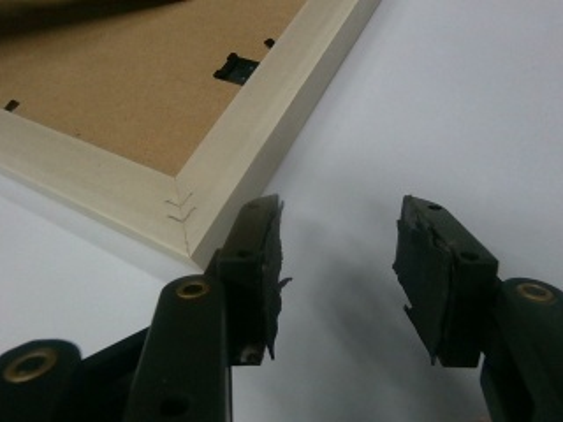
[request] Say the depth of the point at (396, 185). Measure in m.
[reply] ~0.140 metres
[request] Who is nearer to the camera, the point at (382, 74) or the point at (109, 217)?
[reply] The point at (109, 217)
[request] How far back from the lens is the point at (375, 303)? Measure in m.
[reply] ~0.121 metres
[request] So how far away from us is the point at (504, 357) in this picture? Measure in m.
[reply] ~0.064 metres
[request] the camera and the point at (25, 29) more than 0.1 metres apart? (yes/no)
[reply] Yes
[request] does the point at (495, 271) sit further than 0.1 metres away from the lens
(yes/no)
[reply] No
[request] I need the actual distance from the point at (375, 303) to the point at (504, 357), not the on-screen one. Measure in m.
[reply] ~0.057 metres
